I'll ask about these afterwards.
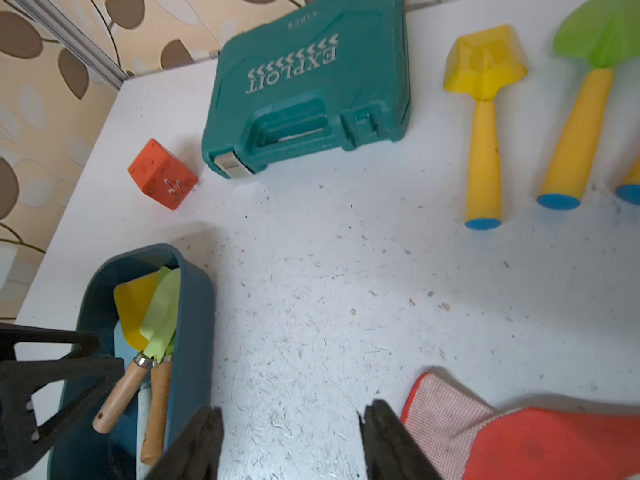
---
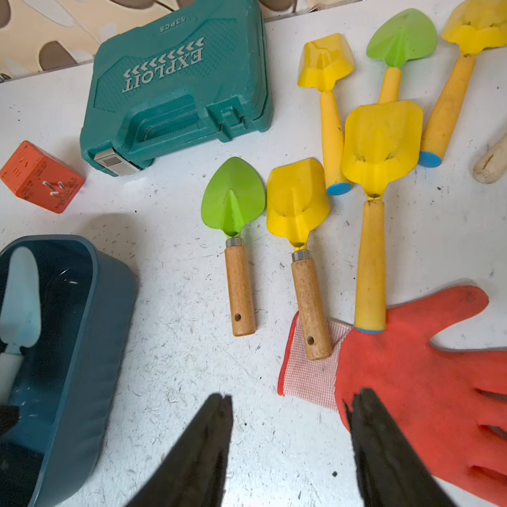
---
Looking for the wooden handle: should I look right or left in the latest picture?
right
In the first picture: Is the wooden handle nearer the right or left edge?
left
